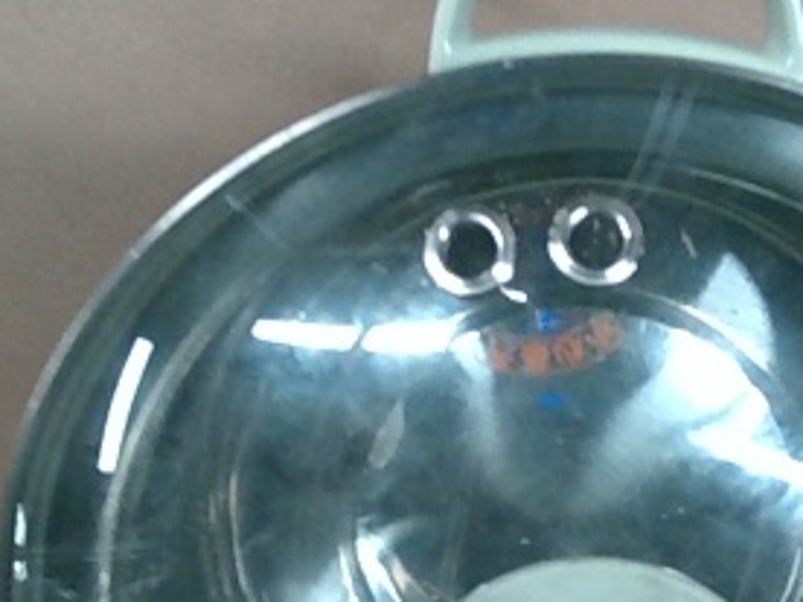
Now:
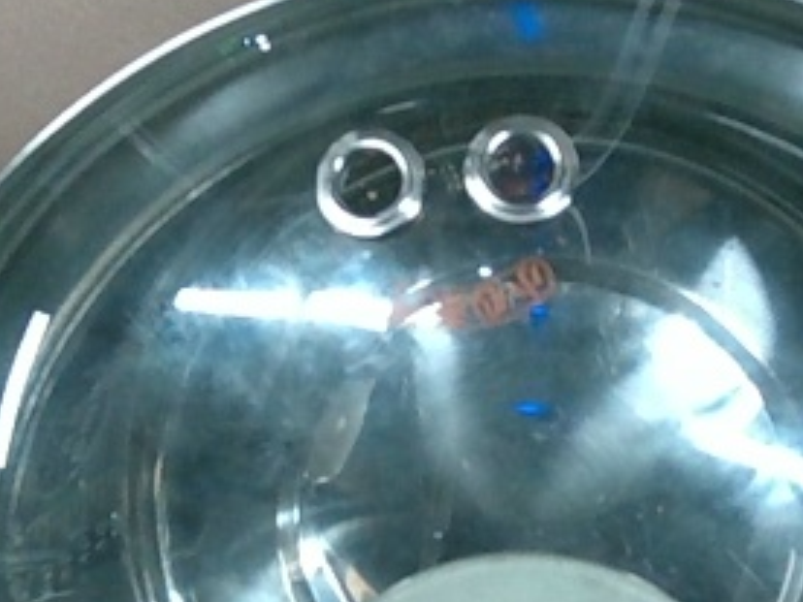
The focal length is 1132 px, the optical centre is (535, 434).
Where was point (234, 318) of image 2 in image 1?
[332, 351]
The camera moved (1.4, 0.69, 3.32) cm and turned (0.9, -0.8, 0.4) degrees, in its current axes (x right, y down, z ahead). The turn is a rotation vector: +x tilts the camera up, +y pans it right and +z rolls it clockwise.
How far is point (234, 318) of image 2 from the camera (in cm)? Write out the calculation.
Match in image 1: (332, 351)
Lens distortion: small
With the camera's turn undone = (332, 351) rotated by (-0.9, 0.8, -0.4) degrees = (348, 370)
Shift in x = 348 - 234 = 114 px
Pixels from centre = 348 - 535 = -187 px
Depth = (focal length * move right - pixels from centre * move ahead) / shift = (1132 * 1.4 - (-187) * 3.32) / 114 = (1584.8 - (-620.84)) / 114 = 2205.64 / 114 = 19.3 cm
